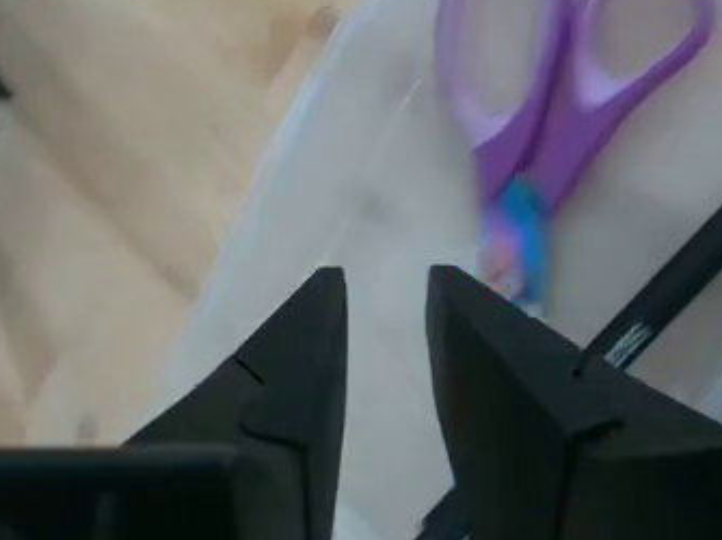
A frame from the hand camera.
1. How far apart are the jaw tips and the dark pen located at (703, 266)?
I'd put it at 4.0 in.
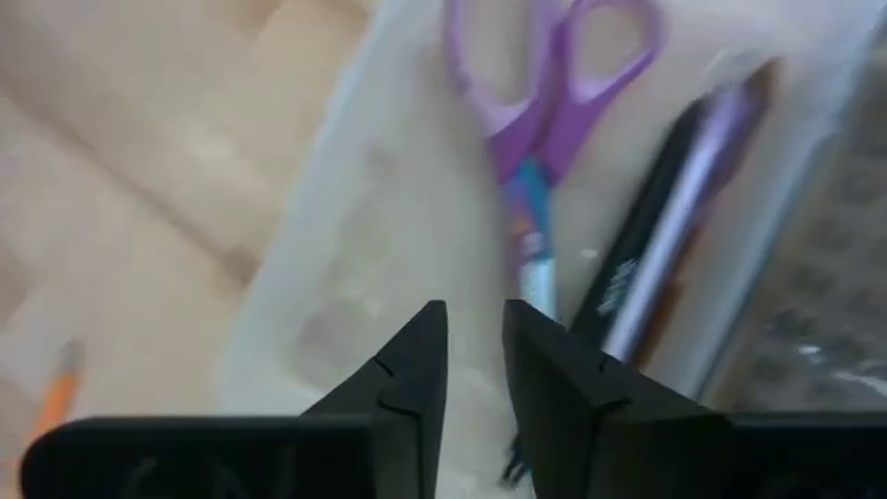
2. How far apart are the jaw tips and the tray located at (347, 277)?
I'd put it at 3.3 in.
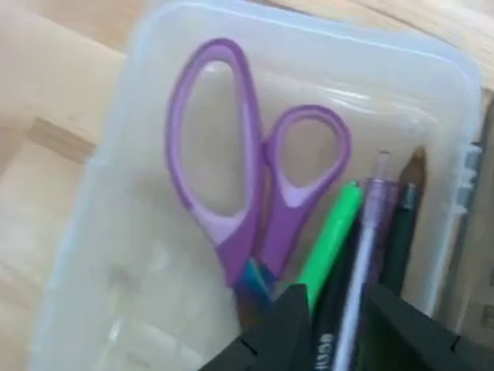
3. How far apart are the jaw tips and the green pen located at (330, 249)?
I'd put it at 2.6 in.
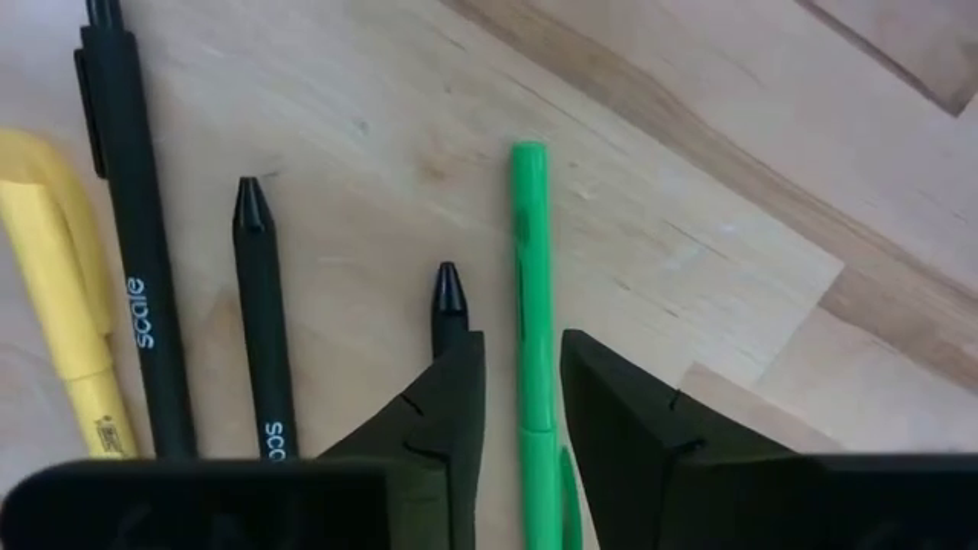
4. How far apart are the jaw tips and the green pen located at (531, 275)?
I'd put it at 1.0 in.
